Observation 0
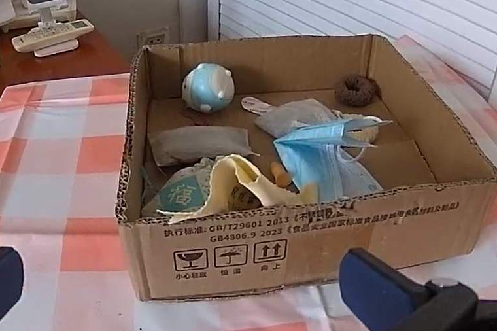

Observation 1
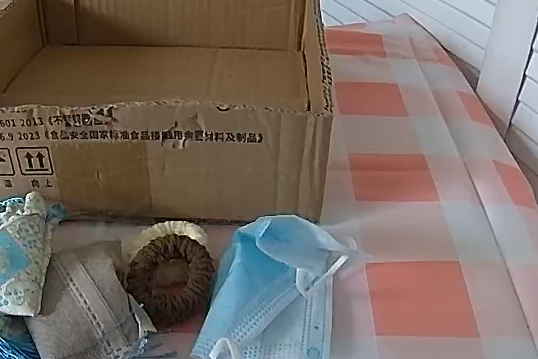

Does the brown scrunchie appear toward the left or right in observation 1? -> left
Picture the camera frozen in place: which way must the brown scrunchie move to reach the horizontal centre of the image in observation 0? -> left
